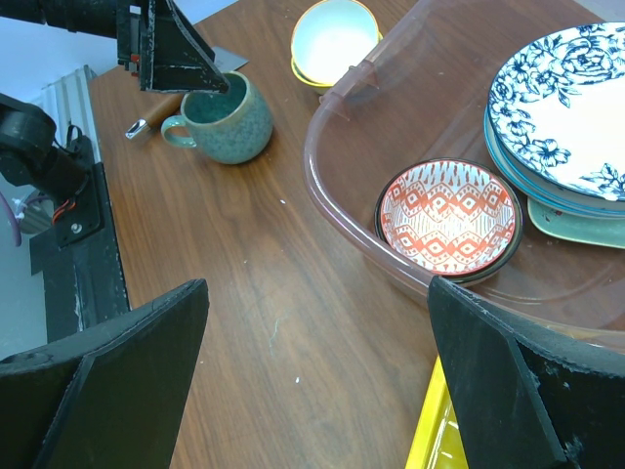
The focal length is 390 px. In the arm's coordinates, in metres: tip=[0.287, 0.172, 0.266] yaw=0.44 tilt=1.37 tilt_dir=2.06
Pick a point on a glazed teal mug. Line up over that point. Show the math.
Glazed teal mug: pixel (229, 124)
Spot straight below the gripper: (379, 379)
Gap right in the image ≈ -0.149 m
Gap up in the image ≈ 0.277 m
Image right, in the arm's axes = (cos(yaw), sin(yaw)) = (cos(0.44), sin(0.44)) = (0.905, 0.426)
Image up, in the arm's axes = (-sin(yaw), cos(yaw)) = (-0.426, 0.905)
Move = gap right × image right + gap up × image up = -0.149 × (0.905, 0.426) + 0.277 × (-0.426, 0.905) = (-0.253, 0.187) m
Goal = tip + move = (0.287, 0.172) + (-0.253, 0.187) = (0.034, 0.359) m
Distance to move = √((-0.253)² + 0.187²) = 0.315 m
Lined up already (within 0.02 m)? 0.315 ≥ 0.02, so no
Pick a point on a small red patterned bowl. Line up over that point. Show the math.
Small red patterned bowl: pixel (447, 214)
Spot straight below the gripper: (379, 379)
Gap right in the image ≈ 0.084 m
Gap up in the image ≈ 0.154 m
Image right, in the arm's axes = (cos(yaw), sin(yaw)) = (cos(0.44), sin(0.44)) = (0.905, 0.426)
Image up, in the arm's axes = (-sin(yaw), cos(yaw)) = (-0.426, 0.905)
Move = gap right × image right + gap up × image up = 0.084 × (0.905, 0.426) + 0.154 × (-0.426, 0.905) = (0.010, 0.175) m
Goal = tip + move = (0.287, 0.172) + (0.010, 0.175) = (0.297, 0.347) m
Distance to move = √(0.010² + 0.175²) = 0.175 m
Lined up already (within 0.02 m)? 0.175 ≥ 0.02, so no
